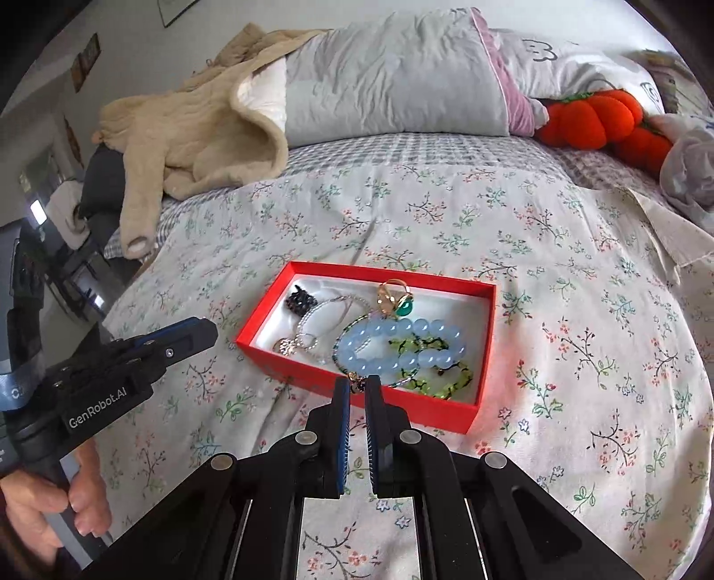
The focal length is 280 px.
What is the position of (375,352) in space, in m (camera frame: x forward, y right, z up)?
(0.188, 0.012, -0.026)

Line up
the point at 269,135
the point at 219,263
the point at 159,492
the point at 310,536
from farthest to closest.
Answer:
the point at 269,135 → the point at 219,263 → the point at 159,492 → the point at 310,536

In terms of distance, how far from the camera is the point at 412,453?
71mm

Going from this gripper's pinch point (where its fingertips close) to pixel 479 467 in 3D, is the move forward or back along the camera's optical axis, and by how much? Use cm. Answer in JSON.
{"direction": "back", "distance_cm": 6.6}

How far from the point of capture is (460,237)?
317 millimetres

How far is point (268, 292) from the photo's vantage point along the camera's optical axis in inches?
8.77

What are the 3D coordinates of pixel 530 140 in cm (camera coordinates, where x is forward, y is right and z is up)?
(48.9, 43.4, 43.9)

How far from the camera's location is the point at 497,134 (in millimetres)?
481

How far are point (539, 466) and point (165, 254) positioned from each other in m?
0.750

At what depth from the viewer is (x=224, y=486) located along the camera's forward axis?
0.176ft

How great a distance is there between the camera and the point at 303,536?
0.139 metres

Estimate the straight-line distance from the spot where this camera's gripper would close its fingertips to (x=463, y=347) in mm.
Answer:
73

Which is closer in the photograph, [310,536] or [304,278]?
[310,536]

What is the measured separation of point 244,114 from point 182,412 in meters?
0.622

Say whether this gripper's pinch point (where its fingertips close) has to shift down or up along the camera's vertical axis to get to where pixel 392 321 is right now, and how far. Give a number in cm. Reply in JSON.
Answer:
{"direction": "up", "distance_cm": 3.1}

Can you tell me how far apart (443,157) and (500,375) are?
38.5 centimetres

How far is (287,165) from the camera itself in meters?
0.522

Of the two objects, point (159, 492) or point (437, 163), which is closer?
point (159, 492)

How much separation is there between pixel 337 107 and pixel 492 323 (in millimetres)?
661

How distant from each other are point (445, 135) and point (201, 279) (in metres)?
0.616

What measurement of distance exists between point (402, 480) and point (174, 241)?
709mm

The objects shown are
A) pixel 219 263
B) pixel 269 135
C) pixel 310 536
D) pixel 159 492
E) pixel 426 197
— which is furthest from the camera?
pixel 269 135

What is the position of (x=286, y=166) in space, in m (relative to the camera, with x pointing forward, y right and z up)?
(0.522, -0.156, 0.323)

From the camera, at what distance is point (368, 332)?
0.190 metres

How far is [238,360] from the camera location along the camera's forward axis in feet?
0.843

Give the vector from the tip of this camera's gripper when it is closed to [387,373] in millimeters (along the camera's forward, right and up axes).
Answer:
(36, 17, 0)
